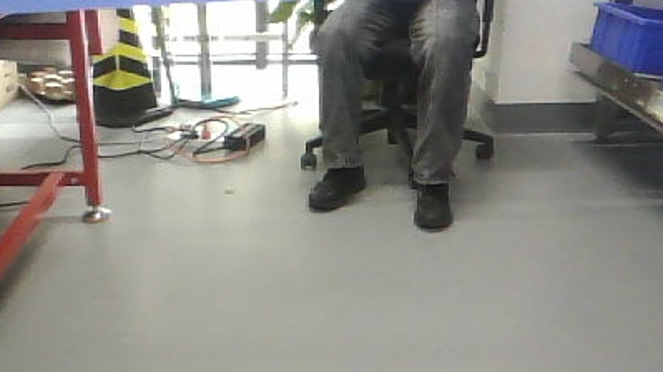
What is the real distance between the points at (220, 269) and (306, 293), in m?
0.234
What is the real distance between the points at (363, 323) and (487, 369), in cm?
30.2
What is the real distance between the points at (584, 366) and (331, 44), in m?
1.203
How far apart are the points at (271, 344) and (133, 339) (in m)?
0.303
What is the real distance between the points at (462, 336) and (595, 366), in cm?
27.3
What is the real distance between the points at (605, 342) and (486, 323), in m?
0.248
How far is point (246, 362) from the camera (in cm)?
173.8
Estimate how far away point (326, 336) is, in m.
1.809
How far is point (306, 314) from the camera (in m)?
1.920
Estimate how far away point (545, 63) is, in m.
2.941
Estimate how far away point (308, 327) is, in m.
1.846
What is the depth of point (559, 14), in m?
2.831
